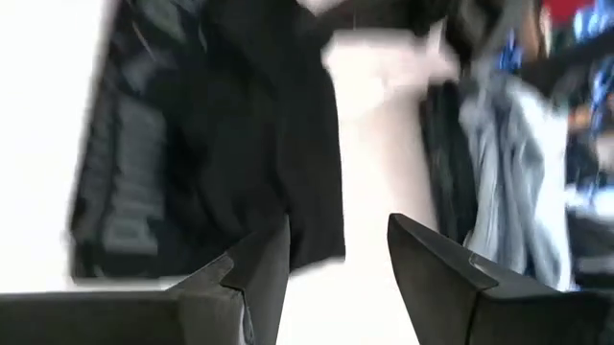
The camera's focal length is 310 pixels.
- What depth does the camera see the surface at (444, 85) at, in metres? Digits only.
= 0.406
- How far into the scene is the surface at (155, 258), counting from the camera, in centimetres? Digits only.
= 17.1
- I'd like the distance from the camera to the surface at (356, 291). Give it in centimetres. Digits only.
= 32.1
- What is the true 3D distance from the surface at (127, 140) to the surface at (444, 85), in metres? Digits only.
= 0.378
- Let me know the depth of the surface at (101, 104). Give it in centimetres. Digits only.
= 16.3
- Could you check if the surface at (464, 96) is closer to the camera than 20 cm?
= no
